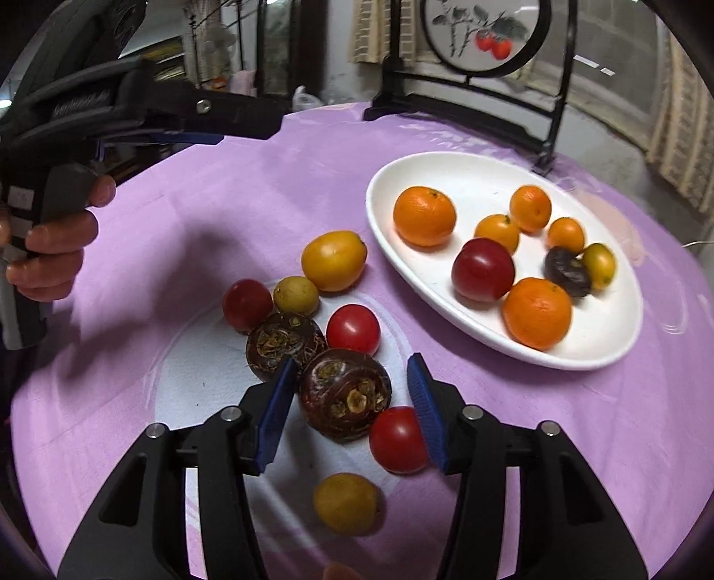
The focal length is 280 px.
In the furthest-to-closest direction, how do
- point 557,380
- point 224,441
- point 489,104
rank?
point 489,104 > point 557,380 > point 224,441

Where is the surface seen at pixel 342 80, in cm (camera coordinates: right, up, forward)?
(-6.5, 119.6, 121.6)

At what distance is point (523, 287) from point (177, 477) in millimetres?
175

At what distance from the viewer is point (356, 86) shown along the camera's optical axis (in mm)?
1180

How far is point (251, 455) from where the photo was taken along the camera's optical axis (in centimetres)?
5.9

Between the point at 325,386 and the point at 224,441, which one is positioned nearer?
the point at 224,441

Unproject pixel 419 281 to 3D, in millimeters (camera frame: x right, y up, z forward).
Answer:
(33, 5, 133)

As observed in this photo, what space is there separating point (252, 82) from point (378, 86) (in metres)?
0.974

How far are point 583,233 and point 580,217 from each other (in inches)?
2.83

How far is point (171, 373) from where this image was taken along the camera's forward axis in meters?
0.133

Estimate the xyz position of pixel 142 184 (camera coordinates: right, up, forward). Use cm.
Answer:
(-32.8, 16.7, 30.9)

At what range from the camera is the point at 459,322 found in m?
0.121

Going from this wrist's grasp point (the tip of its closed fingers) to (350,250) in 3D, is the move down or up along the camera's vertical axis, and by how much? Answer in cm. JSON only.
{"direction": "up", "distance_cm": 6.0}

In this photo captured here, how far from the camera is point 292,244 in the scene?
0.209 meters

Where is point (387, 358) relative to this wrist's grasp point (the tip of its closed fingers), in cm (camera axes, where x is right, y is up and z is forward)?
(1.7, 0.0, 1.6)

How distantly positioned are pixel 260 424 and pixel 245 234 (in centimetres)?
18.3

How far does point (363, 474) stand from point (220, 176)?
13.40 inches

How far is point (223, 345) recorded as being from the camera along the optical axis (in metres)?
0.149

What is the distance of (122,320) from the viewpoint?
0.512ft

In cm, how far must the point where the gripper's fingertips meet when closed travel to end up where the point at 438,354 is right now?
4.9

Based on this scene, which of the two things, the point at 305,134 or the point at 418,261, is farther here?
the point at 305,134

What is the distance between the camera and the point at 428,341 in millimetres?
151

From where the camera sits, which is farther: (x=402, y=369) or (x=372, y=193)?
(x=372, y=193)

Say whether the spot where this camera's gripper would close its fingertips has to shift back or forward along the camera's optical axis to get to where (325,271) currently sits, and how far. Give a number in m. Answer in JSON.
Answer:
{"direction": "forward", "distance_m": 0.030}

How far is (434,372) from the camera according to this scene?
13.8cm

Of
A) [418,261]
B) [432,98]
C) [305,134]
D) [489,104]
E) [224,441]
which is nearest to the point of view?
[224,441]

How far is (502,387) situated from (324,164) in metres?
0.292
